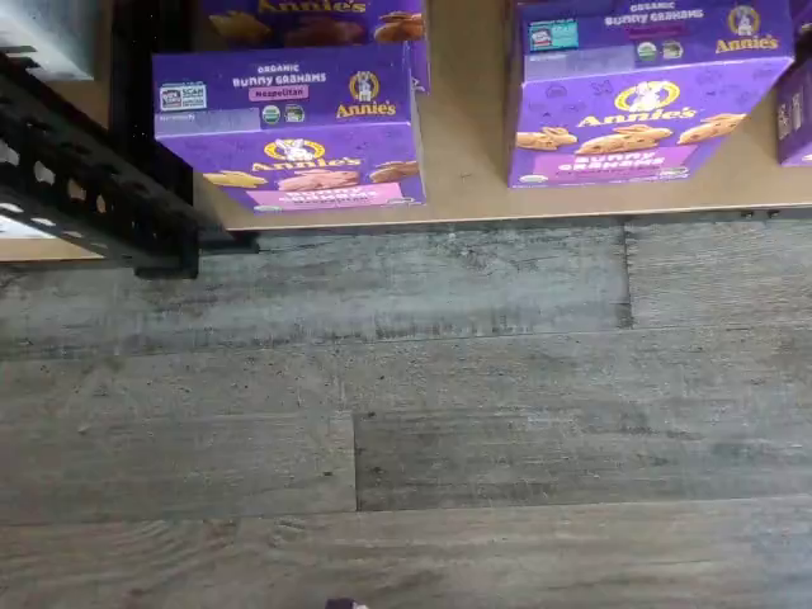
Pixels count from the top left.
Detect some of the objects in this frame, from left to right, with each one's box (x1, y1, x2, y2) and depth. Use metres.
white box: [0, 216, 56, 240], 0.574 m
purple cracker box: [154, 44, 425, 213], 0.405 m
purple cracker box: [509, 0, 793, 188], 0.414 m

